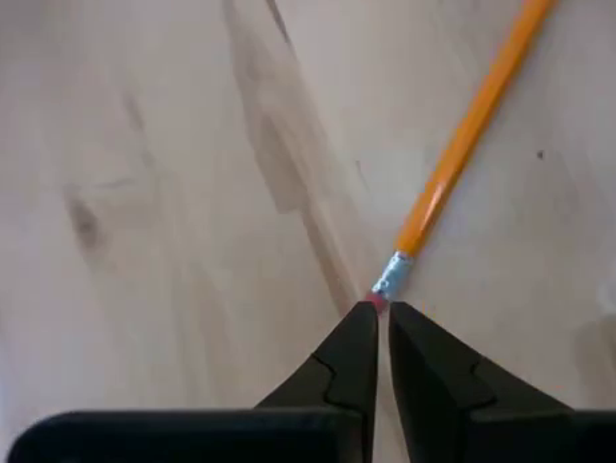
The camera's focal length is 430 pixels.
Operator: I want to point straight at the pencil at pixel 467,134. In my camera view, up or down? Answer in JSON.
Robot: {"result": "up"}
Operator: If the end effector travels 3.9 inches straight along where it's pointed, does it stop short of the pencil at pixel 467,134? Answer in JSON.
Robot: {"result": false}
Operator: The pencil at pixel 467,134 is to the right of the end effector, true? Answer in JSON.
Robot: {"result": true}
